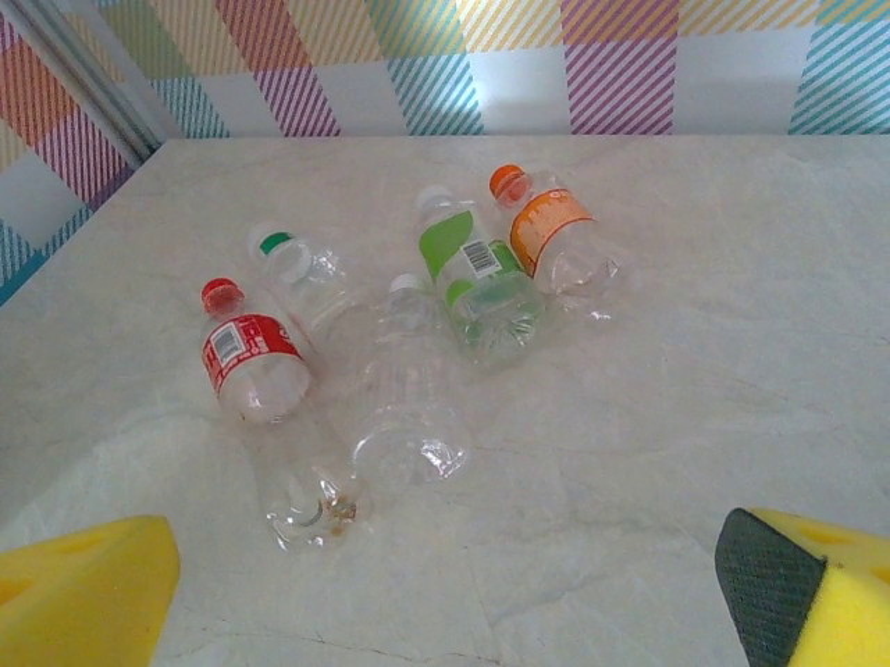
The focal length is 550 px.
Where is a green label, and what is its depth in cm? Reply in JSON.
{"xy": [451, 239], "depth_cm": 37.1}
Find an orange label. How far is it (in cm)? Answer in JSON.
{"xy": [547, 229], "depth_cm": 35.4}
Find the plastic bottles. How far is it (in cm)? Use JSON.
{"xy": [473, 278], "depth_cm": 34.4}
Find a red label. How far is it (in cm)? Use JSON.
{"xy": [257, 335], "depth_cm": 36.5}
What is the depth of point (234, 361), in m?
0.350
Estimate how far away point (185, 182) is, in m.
0.650
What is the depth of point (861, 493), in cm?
26.5
